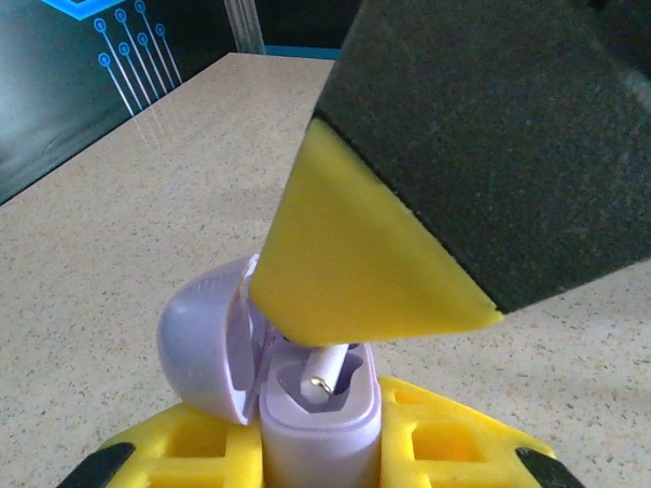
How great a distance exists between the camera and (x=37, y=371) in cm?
32.6

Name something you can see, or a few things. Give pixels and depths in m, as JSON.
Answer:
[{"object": "open lavender case", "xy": [323, 426], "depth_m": 0.060}]

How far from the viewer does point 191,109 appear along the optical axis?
2.044ft

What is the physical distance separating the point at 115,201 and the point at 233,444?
481 millimetres

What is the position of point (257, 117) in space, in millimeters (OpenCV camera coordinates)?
(-94, -172, 573)

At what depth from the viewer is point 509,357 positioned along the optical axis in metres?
0.281

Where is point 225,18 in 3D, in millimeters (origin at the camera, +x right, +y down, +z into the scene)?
(-178, -402, 743)

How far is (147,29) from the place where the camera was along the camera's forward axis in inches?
24.48

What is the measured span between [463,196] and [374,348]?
0.262m

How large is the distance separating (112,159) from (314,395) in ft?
1.868

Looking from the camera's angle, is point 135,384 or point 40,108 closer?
point 135,384

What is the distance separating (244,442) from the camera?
62mm

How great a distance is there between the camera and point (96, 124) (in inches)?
23.28

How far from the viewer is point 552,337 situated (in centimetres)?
28.6

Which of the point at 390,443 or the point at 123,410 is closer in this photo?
the point at 390,443

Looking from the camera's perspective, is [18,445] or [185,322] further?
[18,445]

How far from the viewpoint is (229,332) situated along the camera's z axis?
0.209 feet

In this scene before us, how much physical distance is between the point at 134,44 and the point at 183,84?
0.100m
